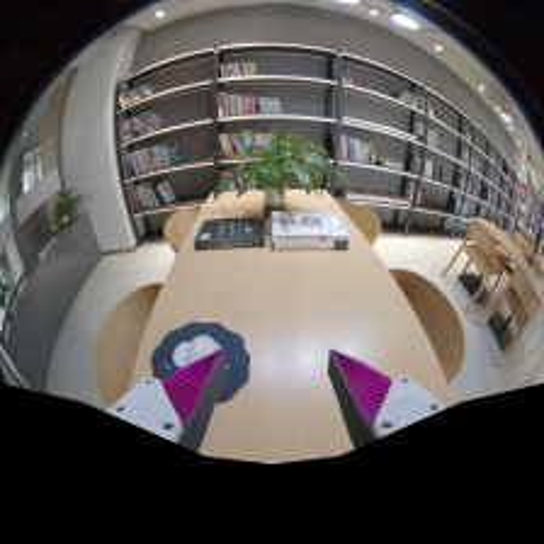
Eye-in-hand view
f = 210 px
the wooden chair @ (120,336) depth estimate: 49 cm
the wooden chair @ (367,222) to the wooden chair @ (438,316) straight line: 65 cm
